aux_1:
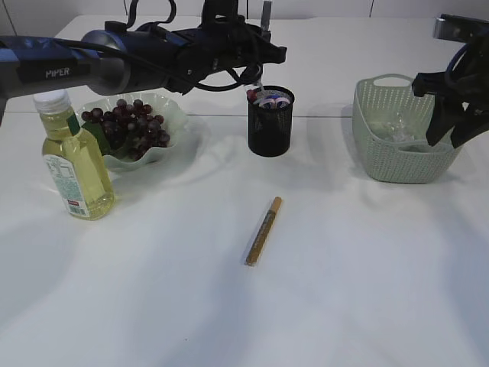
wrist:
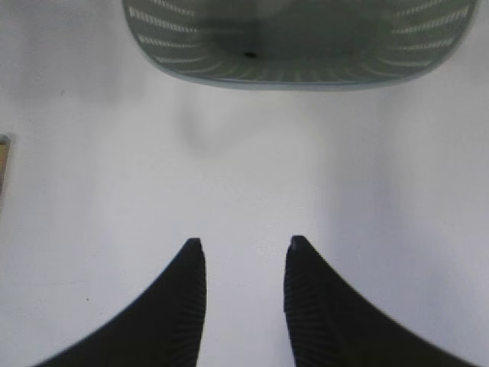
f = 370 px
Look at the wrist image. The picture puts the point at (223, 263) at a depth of 0.28 meters.
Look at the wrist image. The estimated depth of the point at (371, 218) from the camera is 0.26 meters.
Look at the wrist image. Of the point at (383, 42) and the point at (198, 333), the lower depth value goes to the point at (198, 333).
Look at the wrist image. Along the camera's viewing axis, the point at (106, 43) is 0.26 meters out.
